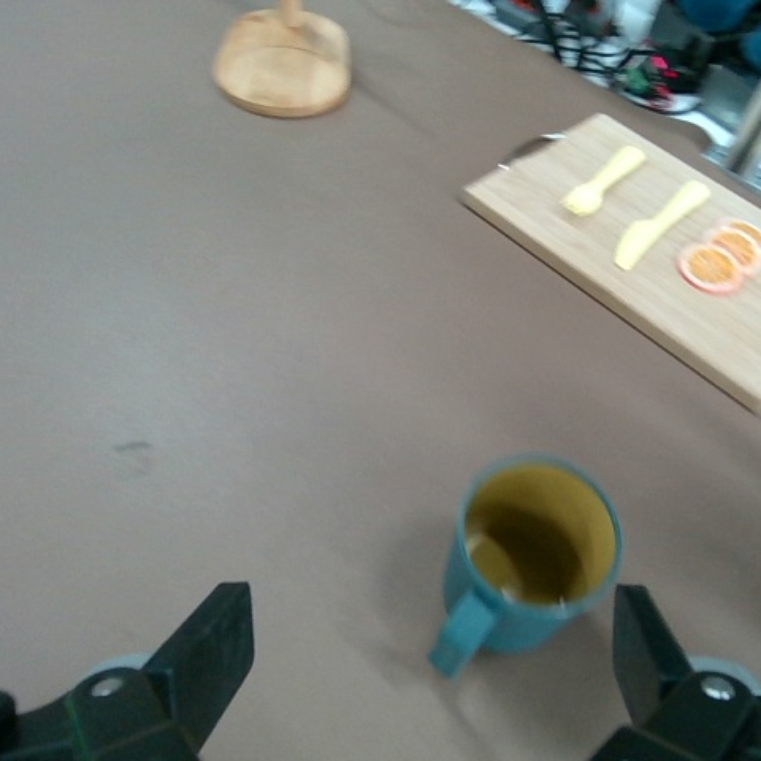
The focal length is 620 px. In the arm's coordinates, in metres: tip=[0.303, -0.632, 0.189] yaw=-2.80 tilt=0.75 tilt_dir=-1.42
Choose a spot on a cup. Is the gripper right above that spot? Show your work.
Cup: at (517, 606)
Spot straight below the gripper: (391, 731)
Offset right in the image ≈ 0.054 m
Offset up in the image ≈ 0.044 m
Image right, in the arm's axes = (cos(yaw), sin(yaw)) = (cos(-2.80), sin(-2.80)) = (-0.942, -0.335)
Image up, in the arm's axes = (-sin(yaw), cos(yaw)) = (0.335, -0.942)
Move = offset right × image right + offset up × image up = 0.054 × (-0.942, -0.335) + 0.044 × (0.335, -0.942) = (-0.036, -0.060) m
Goal = tip + move = (0.303, -0.632) + (-0.036, -0.060) = (0.267, -0.692) m
Length of the move = √((-0.036)² + (-0.060)²) = 0.070 m
Lined up (within 0.02 m)? 0.070 ≥ 0.02, so no
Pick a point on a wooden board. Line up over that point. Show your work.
Wooden board: at (745, 340)
Spot straight below the gripper: (391, 731)
Offset right in the image ≈ 0.281 m
Offset up in the image ≈ 0.292 m
Image right, in the arm's axes = (cos(yaw), sin(yaw)) = (cos(-2.80), sin(-2.80)) = (-0.942, -0.335)
Image up, in the arm's axes = (-sin(yaw), cos(yaw)) = (0.335, -0.942)
Move = offset right × image right + offset up × image up = 0.281 × (-0.942, -0.335) + 0.292 × (0.335, -0.942) = (-0.167, -0.369) m
Goal = tip + move = (0.303, -0.632) + (-0.167, -0.369) = (0.136, -1.001) m
Length of the move = √((-0.167)² + (-0.369)²) = 0.405 m
Lined up before moving (within 0.02 m)? 0.405 ≥ 0.02, so no
